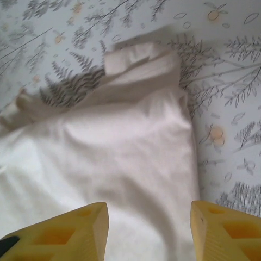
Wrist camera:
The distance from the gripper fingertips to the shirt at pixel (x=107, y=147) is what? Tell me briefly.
Close to 8.9 centimeters.
